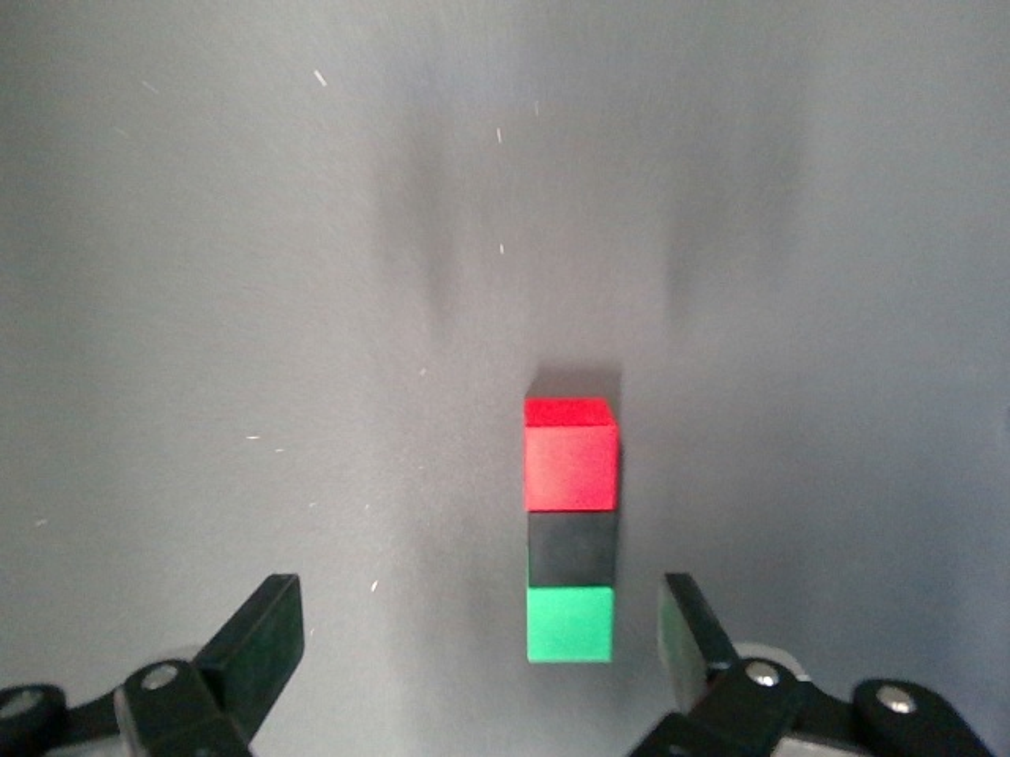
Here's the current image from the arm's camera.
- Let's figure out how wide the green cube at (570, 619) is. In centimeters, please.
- 3.3 cm
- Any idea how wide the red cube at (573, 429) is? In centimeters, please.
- 3.5 cm
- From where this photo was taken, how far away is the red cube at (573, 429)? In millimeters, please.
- 226 mm
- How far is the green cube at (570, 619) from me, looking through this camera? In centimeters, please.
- 24.1 cm
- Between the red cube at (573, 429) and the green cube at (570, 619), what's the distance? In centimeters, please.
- 7.8 cm
